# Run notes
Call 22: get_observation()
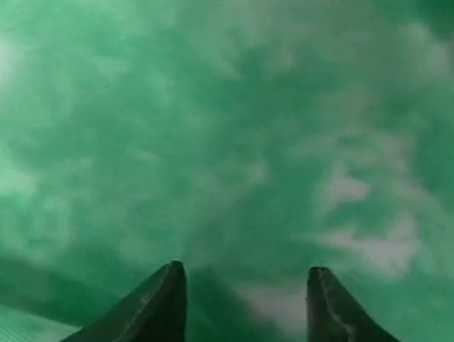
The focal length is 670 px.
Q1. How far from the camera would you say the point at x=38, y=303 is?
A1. 16 centimetres.

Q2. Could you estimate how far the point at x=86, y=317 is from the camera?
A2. 16 centimetres.

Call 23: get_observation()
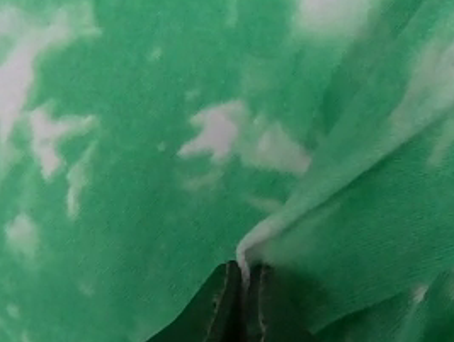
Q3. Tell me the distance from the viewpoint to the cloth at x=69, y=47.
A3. 17 centimetres.

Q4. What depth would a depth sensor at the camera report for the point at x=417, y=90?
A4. 13 centimetres.

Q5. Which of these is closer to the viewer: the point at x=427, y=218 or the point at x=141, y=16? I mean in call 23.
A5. The point at x=427, y=218.

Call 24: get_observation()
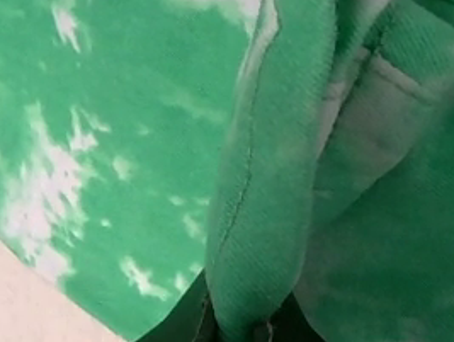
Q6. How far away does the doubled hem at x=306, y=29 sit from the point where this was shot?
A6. 11 centimetres.

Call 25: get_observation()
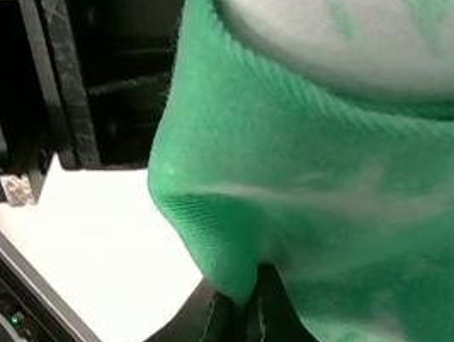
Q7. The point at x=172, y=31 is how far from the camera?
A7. 16 centimetres.

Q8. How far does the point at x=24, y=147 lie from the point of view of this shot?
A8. 16 centimetres.

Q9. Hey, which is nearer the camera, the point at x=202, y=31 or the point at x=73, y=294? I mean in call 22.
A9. The point at x=202, y=31.

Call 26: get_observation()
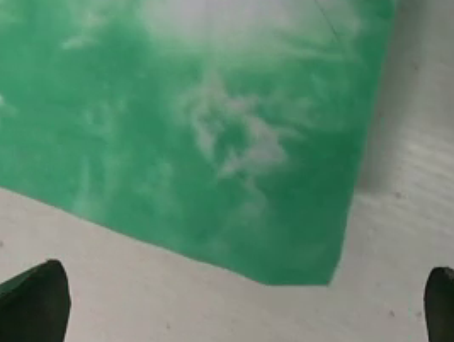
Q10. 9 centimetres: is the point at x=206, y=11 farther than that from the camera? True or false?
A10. True.

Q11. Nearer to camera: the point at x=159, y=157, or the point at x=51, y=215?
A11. The point at x=159, y=157.

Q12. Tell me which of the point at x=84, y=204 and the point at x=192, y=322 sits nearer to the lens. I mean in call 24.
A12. The point at x=192, y=322.

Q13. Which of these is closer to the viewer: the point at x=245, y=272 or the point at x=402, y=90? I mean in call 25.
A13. The point at x=402, y=90.

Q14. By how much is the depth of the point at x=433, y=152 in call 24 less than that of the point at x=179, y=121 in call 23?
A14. 4 centimetres.

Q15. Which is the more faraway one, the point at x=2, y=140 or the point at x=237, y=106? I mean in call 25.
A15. The point at x=2, y=140.

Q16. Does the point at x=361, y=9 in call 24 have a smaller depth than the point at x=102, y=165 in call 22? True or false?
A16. True.

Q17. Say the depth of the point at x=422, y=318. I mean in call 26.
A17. 25 centimetres.

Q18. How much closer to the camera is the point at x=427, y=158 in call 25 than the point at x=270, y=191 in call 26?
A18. 9 centimetres.

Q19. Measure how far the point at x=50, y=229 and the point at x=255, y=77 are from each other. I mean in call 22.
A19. 6 centimetres.

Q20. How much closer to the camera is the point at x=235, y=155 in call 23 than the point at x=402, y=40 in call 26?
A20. 7 centimetres.

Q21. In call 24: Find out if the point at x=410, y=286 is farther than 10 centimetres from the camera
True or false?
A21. True.

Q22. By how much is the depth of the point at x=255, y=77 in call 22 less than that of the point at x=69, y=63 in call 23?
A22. 3 centimetres.

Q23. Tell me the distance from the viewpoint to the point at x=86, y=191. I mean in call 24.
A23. 24 centimetres.

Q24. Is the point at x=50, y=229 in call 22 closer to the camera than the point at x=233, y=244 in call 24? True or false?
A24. False.

